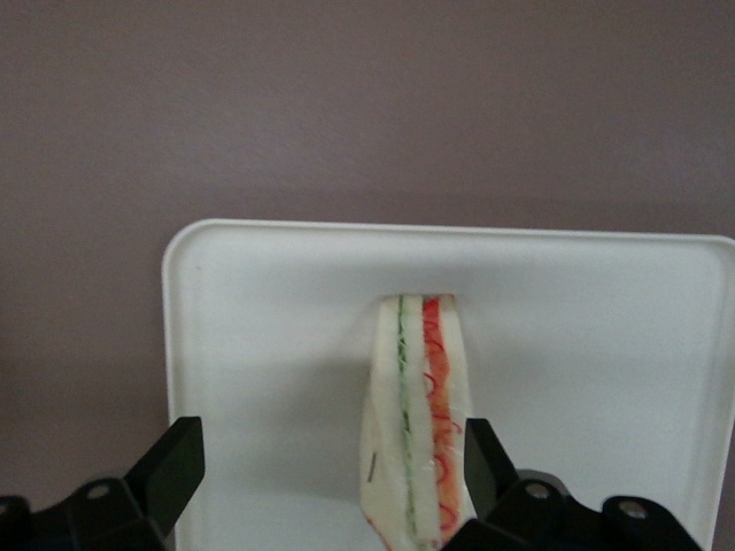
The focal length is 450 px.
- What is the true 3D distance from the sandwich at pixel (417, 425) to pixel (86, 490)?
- The 3D distance between the sandwich at pixel (417, 425) and pixel (86, 490) comes to 16.2 cm.
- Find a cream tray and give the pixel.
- (263, 344)
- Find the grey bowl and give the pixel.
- I don't see the grey bowl anywhere in the frame.
